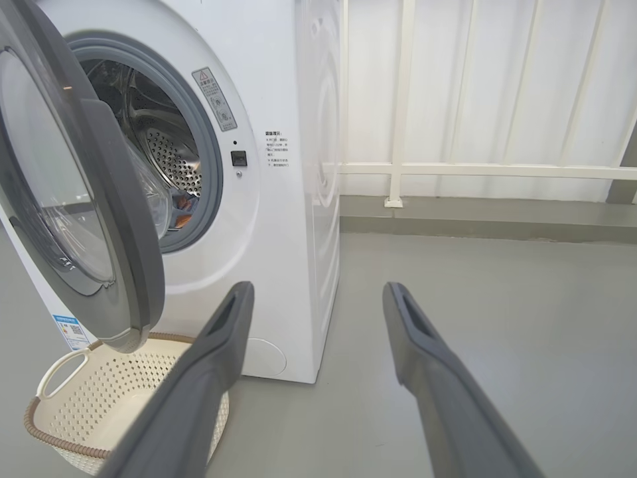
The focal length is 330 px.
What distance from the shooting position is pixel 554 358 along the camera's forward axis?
0.678 metres

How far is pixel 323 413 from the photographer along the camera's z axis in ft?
1.907

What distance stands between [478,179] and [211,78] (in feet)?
3.770

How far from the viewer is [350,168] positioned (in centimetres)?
120.0

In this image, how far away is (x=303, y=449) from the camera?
1.723 ft

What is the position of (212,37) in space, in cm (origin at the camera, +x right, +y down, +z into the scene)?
(-12.0, -22.8, 36.2)

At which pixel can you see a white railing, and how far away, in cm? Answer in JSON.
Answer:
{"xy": [513, 172], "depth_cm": 114.2}

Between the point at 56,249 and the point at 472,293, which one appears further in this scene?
the point at 472,293

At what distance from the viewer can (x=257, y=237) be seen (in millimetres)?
476

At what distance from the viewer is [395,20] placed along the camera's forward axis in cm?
101.0

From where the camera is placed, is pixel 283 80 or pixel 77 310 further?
pixel 77 310

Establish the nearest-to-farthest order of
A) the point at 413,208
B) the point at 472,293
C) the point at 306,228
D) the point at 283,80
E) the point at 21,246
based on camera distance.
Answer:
the point at 283,80, the point at 306,228, the point at 21,246, the point at 472,293, the point at 413,208

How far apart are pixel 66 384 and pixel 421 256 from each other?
3.162 ft

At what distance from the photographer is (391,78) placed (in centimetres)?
108.6

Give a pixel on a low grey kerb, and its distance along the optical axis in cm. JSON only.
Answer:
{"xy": [513, 222], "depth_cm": 115.3}

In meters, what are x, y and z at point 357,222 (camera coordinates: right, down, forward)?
(0.144, -0.060, 1.220)

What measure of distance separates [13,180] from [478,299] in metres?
1.010

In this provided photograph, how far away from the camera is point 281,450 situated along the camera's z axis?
0.524 meters

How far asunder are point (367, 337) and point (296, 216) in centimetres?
42.2
